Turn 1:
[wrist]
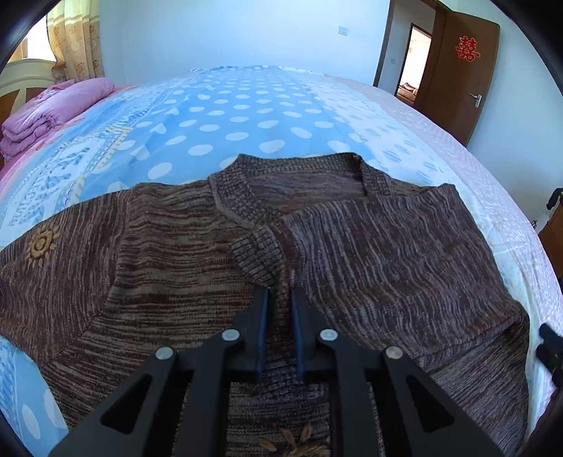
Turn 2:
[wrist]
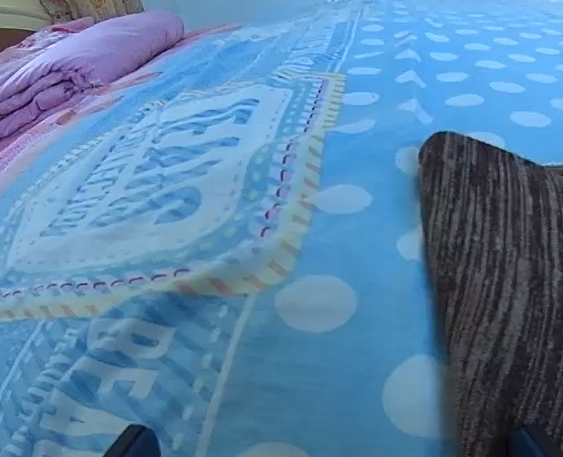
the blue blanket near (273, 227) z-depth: 19.8 centimetres
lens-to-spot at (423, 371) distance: 11.7 centimetres
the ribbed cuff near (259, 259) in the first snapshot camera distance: 12.9 centimetres
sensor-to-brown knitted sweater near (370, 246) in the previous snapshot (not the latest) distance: 14.8 centimetres
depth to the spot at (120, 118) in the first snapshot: 31.8 centimetres
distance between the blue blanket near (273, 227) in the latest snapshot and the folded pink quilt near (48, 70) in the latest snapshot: 76.8 centimetres
